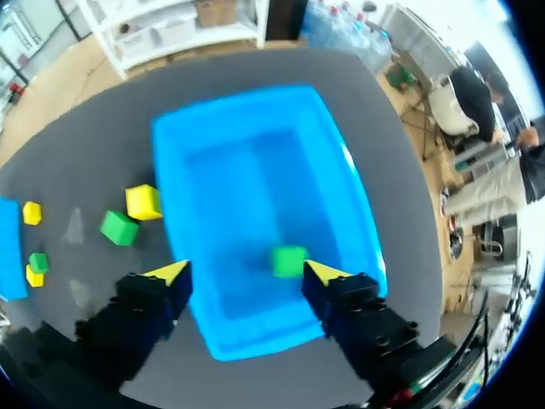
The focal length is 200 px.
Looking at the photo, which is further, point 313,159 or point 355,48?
point 355,48

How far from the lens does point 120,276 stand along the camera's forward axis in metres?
0.184

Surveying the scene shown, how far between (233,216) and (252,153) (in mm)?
79

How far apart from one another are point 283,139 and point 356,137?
11.8 centimetres

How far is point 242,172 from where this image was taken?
0.225 metres

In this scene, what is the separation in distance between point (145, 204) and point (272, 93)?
0.176 m

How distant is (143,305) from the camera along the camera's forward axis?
0.061 metres

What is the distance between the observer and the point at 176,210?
5.96 inches

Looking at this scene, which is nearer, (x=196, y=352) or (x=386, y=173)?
(x=196, y=352)

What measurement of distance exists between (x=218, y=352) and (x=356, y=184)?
0.189 meters

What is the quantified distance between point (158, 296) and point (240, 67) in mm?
331

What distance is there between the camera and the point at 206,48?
1.076m

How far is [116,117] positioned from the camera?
0.219m

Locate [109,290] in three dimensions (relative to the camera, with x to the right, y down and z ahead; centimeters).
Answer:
(-21.5, 12.2, 17.7)

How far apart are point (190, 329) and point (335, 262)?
7.60 inches

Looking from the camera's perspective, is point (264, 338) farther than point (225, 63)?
No

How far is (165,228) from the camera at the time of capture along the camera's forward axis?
20.6cm

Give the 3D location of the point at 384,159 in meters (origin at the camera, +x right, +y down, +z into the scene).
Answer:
(0.176, -0.066, 0.266)

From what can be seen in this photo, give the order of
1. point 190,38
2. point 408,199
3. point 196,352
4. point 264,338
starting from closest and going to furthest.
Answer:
point 264,338
point 196,352
point 408,199
point 190,38

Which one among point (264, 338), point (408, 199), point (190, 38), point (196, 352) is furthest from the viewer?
point (190, 38)

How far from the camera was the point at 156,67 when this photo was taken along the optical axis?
97.9 centimetres

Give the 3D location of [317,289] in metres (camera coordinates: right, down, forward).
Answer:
(0.023, 0.043, 0.092)

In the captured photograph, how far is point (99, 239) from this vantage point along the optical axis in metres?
0.187
